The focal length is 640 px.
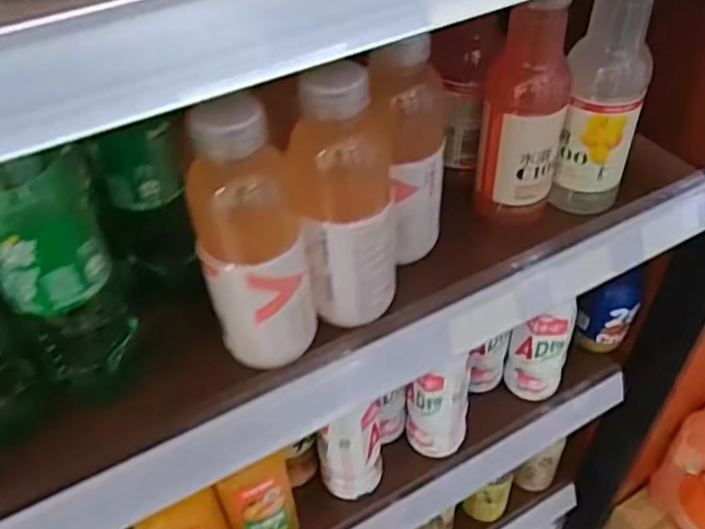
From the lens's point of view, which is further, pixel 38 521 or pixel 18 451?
pixel 18 451

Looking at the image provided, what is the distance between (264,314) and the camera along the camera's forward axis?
0.406 meters

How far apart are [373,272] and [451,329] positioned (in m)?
0.090

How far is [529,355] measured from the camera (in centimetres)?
72.7

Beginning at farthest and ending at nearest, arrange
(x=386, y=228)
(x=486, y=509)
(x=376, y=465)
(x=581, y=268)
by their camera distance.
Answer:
(x=486, y=509)
(x=376, y=465)
(x=581, y=268)
(x=386, y=228)

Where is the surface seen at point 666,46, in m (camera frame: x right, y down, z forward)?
(0.304, -0.210, 0.622)

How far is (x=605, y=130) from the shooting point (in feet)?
1.633

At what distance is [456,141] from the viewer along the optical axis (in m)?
0.558

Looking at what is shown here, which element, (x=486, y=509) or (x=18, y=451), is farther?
(x=486, y=509)

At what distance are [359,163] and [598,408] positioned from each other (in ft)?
1.917

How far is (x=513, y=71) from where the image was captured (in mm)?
473

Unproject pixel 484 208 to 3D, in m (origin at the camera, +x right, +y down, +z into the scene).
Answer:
(0.115, -0.049, 0.561)

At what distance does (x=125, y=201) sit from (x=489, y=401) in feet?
1.737

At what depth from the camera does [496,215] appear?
564 millimetres

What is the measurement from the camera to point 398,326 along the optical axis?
47.2 cm

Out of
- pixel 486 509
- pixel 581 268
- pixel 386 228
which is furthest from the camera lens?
pixel 486 509

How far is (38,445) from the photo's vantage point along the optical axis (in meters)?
0.438

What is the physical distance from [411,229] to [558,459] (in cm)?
66.0

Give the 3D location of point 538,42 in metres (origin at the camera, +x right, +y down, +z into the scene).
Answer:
(0.133, -0.159, 0.460)

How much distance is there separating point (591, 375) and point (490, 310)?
403 mm

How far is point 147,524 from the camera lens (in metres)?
0.540

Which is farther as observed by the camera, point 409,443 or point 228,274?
point 409,443

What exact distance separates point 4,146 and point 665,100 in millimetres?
617
